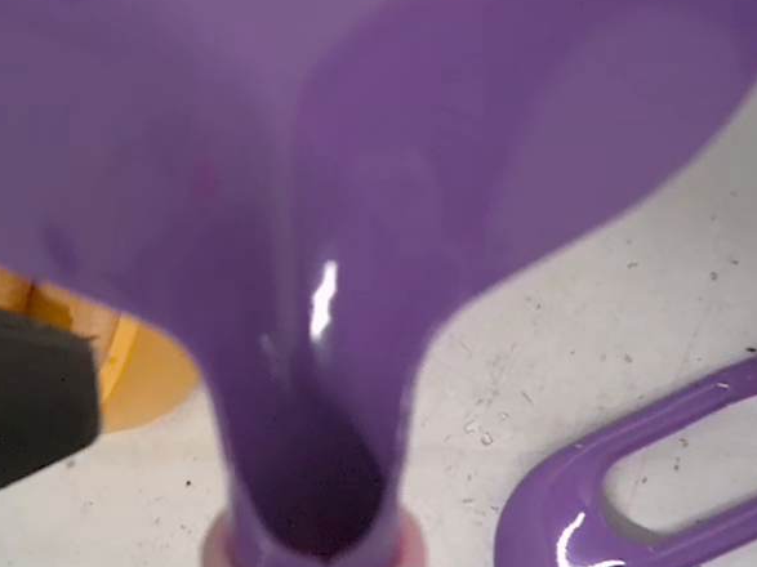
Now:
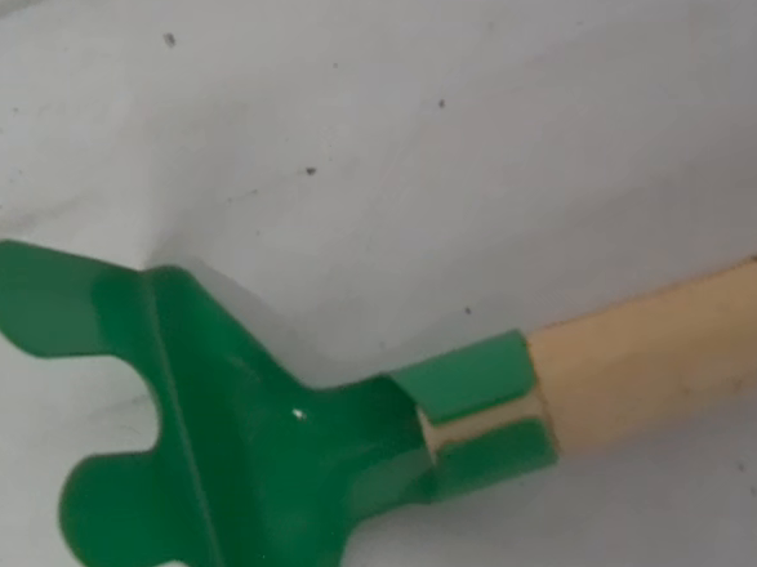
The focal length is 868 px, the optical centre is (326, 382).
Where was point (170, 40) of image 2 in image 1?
out of view
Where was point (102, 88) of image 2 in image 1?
out of view
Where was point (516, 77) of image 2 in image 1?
out of view
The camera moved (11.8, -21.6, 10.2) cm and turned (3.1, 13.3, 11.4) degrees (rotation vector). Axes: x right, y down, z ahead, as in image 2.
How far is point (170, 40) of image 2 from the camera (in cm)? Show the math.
Match in image 1: out of view, so can't triangulate
Depth ≈ 14.9 cm
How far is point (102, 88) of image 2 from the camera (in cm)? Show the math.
Match in image 1: out of view, so can't triangulate
Depth ≈ 15.1 cm
